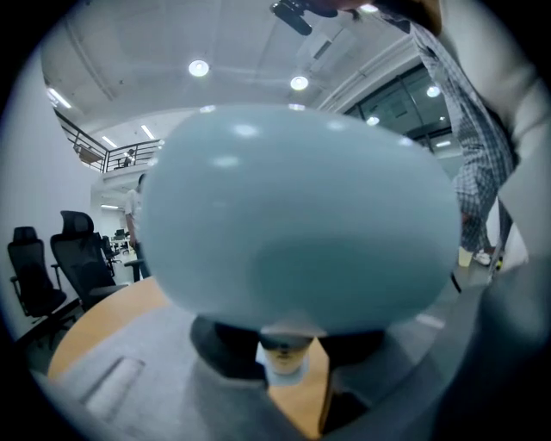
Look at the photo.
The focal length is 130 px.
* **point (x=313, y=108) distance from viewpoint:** 353 cm
